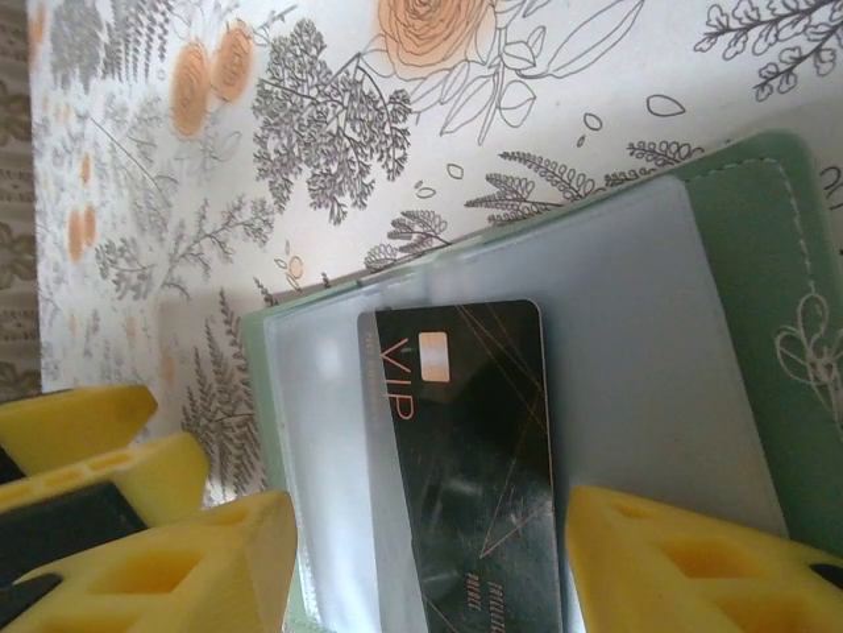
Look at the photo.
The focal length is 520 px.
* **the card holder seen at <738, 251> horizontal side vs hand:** Right
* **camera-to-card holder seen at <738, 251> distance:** 3.1 inches
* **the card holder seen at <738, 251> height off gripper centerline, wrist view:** Up 1.9 inches
